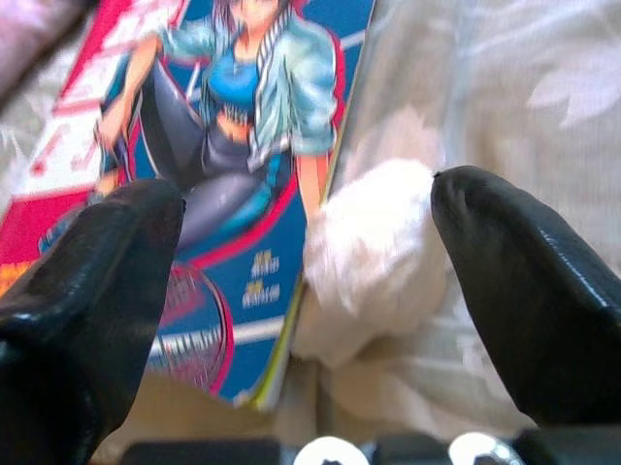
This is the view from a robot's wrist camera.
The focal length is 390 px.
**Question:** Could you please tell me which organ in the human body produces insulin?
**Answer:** The pancreas.

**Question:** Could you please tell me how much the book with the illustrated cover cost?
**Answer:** I'm sorry, but I can't tell what the book cost from this photo.

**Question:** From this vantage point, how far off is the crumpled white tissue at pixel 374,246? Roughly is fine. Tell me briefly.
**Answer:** About 11 centimetres from the camera.

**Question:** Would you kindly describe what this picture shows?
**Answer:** Two black gripper fingers are positioned over a crumpled white wad that lies beside a colorful book with an illustrated character on its cover, on a pale, patterned cloth.

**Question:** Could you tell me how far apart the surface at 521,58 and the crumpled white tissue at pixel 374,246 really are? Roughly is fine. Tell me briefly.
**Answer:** About 12 centimetres, straight-line.

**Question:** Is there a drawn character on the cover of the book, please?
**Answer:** Yes, there is.

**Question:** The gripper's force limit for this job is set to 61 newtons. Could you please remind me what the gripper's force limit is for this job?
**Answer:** It is 61 newtons.

